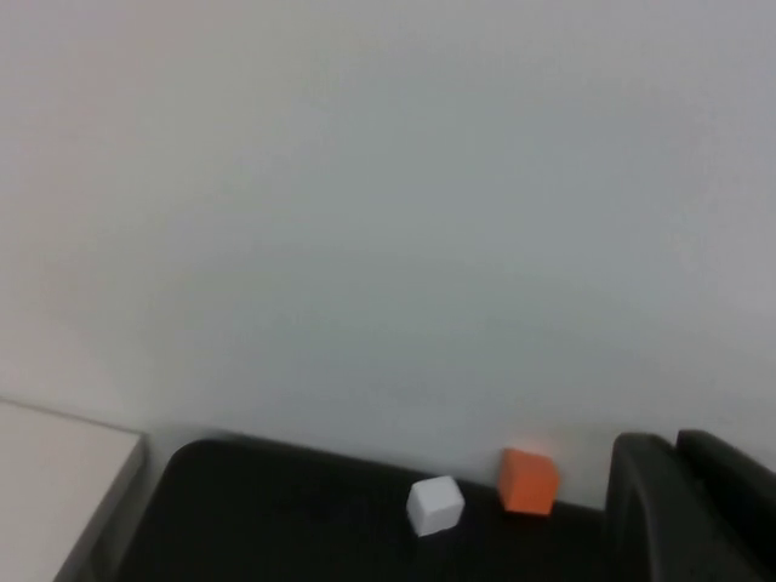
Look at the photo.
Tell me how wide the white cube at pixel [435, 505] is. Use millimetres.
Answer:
Approximately 48 millimetres.
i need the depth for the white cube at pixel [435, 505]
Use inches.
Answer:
Approximately 23 inches.
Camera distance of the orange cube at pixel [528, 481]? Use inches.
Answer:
Approximately 24 inches.
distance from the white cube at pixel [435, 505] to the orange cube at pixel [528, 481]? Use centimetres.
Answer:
Approximately 8 centimetres.
